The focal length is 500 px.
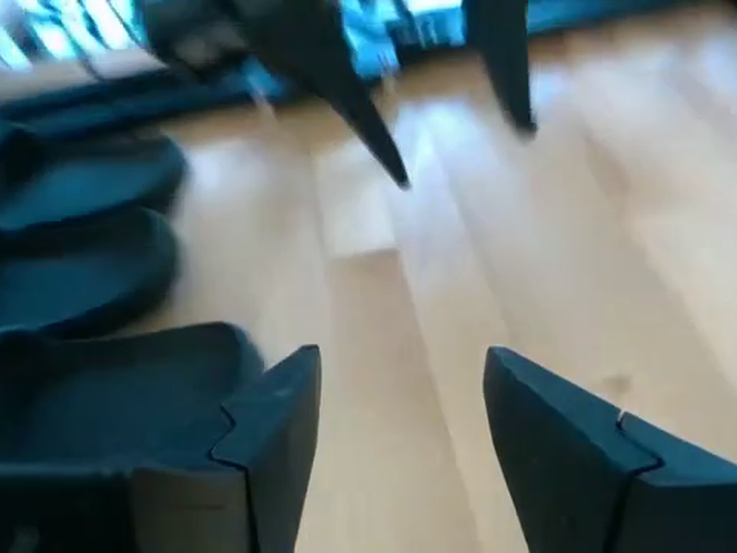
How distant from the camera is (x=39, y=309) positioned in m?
0.27

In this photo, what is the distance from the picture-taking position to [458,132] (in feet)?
1.15

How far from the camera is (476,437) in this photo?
0.23 m

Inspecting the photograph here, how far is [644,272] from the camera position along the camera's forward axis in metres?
0.27

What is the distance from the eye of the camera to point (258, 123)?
15.11 inches

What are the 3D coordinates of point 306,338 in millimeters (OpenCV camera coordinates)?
(-34, 34, 273)

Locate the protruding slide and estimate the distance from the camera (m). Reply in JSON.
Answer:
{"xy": [49, 383], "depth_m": 0.255}

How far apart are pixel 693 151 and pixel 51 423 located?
398 mm

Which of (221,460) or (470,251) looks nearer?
(221,460)

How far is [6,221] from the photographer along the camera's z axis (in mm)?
299

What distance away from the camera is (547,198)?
306mm

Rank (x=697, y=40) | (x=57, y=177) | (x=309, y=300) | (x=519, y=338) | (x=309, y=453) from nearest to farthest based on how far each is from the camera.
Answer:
(x=309, y=453)
(x=519, y=338)
(x=309, y=300)
(x=57, y=177)
(x=697, y=40)

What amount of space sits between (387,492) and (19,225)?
0.27 m

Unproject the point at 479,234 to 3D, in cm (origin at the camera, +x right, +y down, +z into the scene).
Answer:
(6.6, -2.5, 29.8)

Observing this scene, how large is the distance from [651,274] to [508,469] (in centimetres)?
22.0

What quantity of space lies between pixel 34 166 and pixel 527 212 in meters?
0.33

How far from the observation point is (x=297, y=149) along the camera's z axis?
0.36 m

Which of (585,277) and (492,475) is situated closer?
(492,475)
